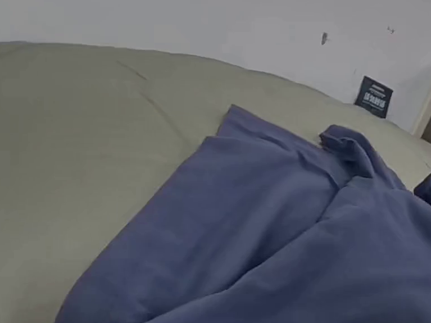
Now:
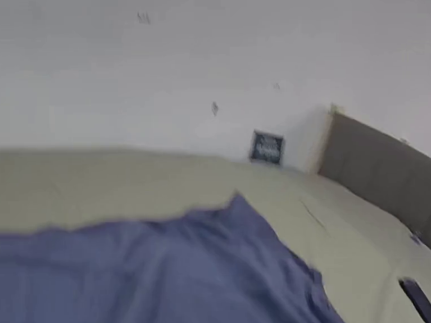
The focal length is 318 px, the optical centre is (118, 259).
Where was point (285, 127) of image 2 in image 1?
[394, 79]
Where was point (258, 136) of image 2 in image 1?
[368, 82]
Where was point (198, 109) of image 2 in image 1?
[305, 35]
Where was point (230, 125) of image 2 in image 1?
[337, 61]
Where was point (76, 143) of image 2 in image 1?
[159, 50]
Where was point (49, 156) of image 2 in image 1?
[127, 53]
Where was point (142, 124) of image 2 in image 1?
[239, 39]
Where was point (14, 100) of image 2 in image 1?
out of view
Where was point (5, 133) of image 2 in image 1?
[74, 30]
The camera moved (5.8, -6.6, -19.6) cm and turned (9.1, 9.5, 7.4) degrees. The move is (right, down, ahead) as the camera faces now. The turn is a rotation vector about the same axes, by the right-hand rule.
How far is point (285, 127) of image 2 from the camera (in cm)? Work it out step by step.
Match in image 1: (394, 79)
Lens distortion: too large to triangulate
Depth by eye ≈ 123.5 cm
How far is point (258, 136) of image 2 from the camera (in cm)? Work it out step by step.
Match in image 1: (368, 82)
Lens distortion: too large to triangulate
Depth by eye ≈ 123.4 cm
